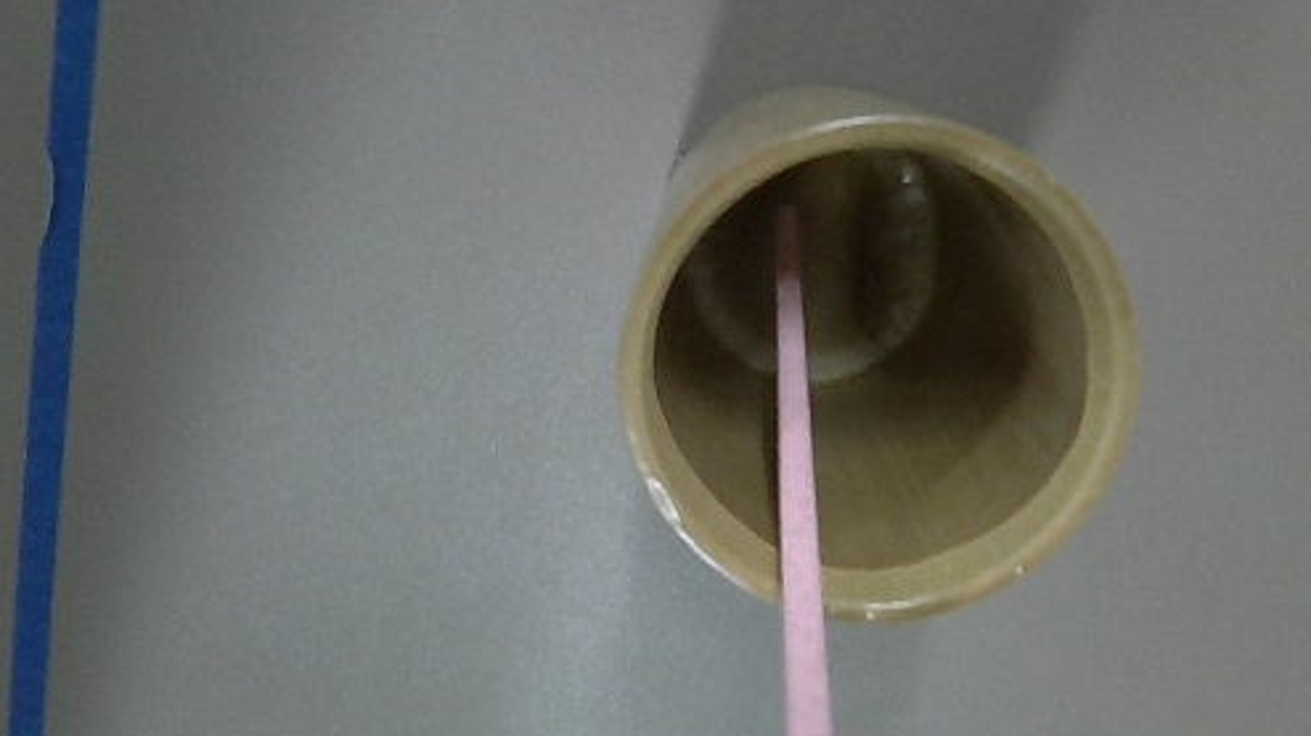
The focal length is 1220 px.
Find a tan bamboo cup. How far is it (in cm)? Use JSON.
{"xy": [970, 316], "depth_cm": 27.6}
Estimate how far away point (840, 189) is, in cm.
30.1
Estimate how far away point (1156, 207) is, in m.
0.309
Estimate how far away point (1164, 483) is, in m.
0.330
